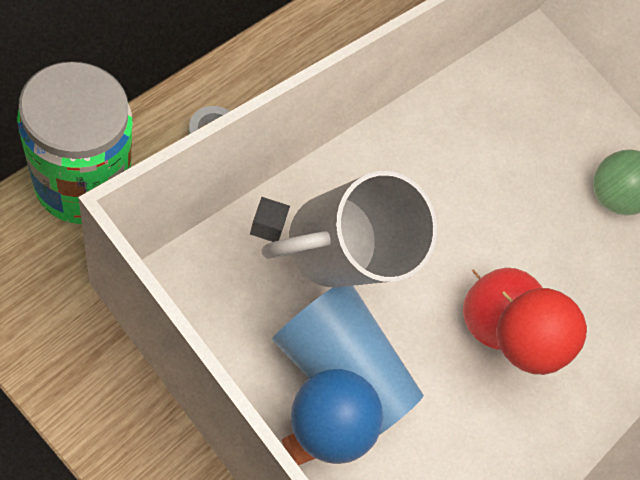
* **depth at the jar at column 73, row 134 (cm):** 50.6
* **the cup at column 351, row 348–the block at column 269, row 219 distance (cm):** 12.3
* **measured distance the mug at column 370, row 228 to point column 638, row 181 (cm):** 30.1
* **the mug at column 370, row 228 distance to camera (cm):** 57.7
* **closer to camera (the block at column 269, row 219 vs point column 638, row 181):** block at column 269, row 219
